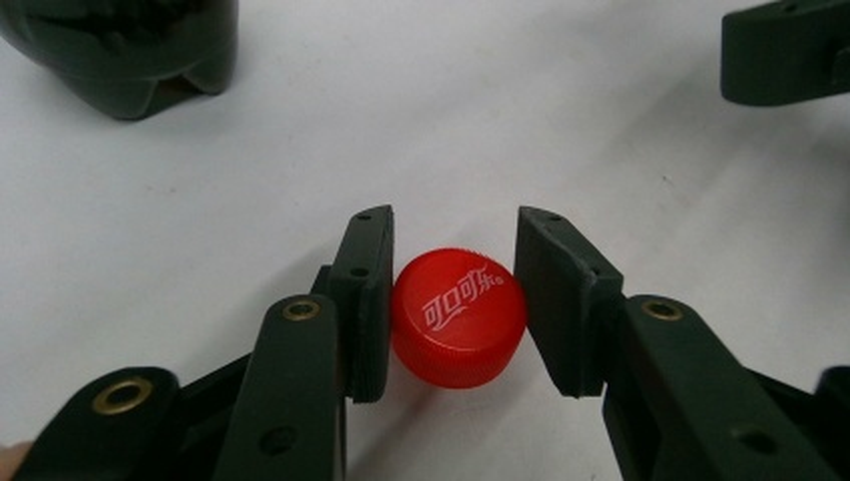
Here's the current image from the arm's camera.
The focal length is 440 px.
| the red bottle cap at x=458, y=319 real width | 2.8cm |
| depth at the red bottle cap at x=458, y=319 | 8.7cm |
